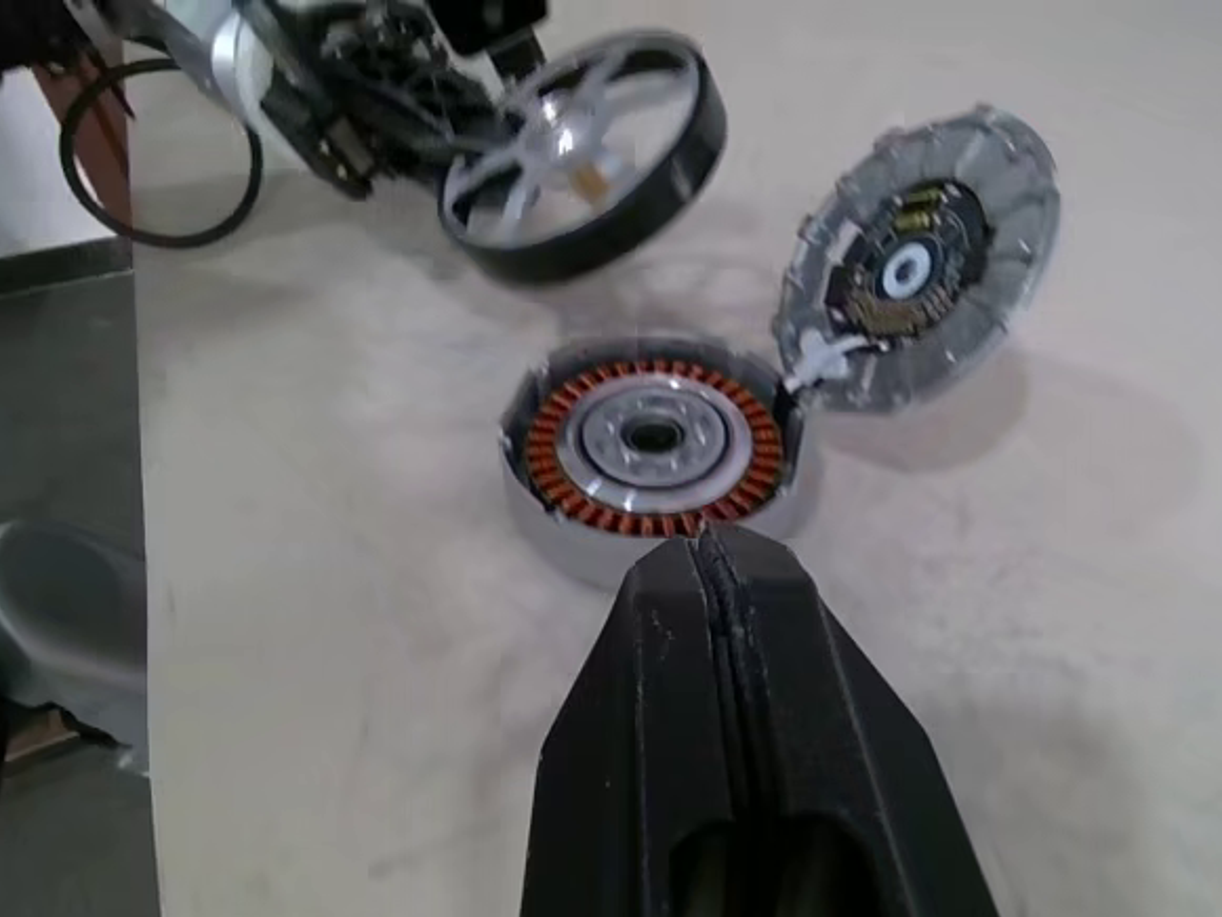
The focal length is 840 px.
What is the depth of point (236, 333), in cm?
33.7
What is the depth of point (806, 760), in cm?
6.1
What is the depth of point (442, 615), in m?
0.244
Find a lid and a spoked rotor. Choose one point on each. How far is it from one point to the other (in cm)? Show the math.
Lid: pixel (913, 268), depth ≈ 23.6 cm
Spoked rotor: pixel (615, 137), depth ≈ 23.4 cm
Difference in the image plane ≈ 9.2 cm
Depth difference = 23.6 - 23.4 = 0.2 cm
Total distance = sqrt(difference in the image plane^2 + depth difference^2) = sqrt(9.2^2 + 0.2^2) = 9.2 cm
